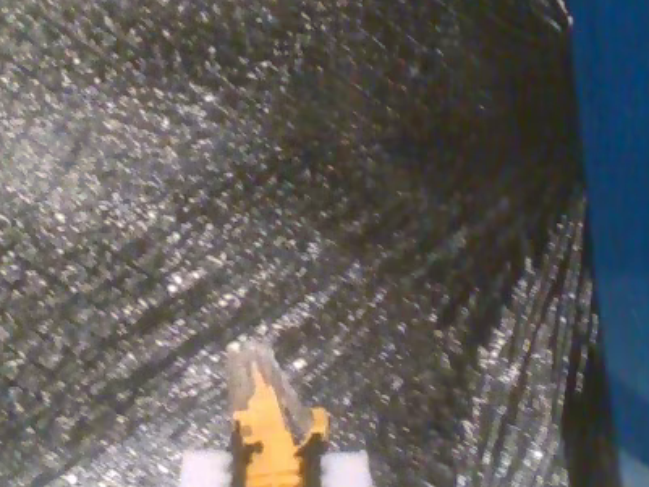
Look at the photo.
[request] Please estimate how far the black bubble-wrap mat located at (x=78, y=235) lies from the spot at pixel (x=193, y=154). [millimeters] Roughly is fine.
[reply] The black bubble-wrap mat located at (x=78, y=235) and the spot at pixel (x=193, y=154) are 48 millimeters apart.
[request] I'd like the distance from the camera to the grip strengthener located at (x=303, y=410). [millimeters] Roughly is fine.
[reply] I don't see the grip strengthener anywhere in the frame.
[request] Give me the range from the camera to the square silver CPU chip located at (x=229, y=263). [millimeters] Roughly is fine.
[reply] There isn't a square silver CPU chip in this view.
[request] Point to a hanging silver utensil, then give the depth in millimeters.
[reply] I don't see the hanging silver utensil anywhere in the frame.
